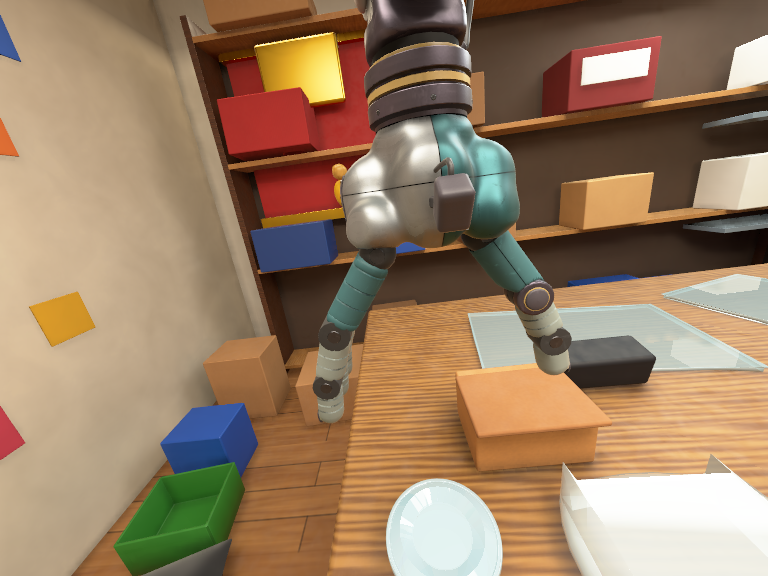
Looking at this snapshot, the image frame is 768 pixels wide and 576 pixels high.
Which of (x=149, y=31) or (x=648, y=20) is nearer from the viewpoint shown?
(x=648, y=20)

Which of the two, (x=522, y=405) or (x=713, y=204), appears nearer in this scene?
(x=522, y=405)

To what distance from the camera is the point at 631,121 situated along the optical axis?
6.280 feet

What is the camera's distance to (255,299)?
2619 millimetres

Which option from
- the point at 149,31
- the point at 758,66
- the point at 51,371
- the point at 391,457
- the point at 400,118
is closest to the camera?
the point at 400,118

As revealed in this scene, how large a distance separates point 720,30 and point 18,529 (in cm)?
425.1

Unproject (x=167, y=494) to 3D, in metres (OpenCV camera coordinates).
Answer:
(-1.008, 0.961, 1.310)

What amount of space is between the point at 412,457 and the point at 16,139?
186.6cm

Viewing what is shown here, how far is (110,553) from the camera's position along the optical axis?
46.53 inches

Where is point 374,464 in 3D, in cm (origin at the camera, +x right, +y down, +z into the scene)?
(-2.0, 36.7, 58.6)

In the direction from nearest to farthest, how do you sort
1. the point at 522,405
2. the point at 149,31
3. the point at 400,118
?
the point at 400,118 → the point at 522,405 → the point at 149,31

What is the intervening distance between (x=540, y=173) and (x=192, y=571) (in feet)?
8.941

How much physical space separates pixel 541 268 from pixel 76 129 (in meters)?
2.930

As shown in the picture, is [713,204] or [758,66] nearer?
[758,66]

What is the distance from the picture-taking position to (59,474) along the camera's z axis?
1.124m

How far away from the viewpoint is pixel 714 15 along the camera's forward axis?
5.678ft

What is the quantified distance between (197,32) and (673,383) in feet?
8.756

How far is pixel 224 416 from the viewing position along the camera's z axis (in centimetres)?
145.0

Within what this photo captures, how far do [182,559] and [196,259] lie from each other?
1.697 metres

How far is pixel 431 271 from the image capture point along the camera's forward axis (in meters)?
2.259

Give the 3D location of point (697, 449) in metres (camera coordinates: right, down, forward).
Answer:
(0.586, 0.302, 0.526)

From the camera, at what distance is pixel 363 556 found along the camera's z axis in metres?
0.438

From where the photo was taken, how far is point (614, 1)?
1.715 metres
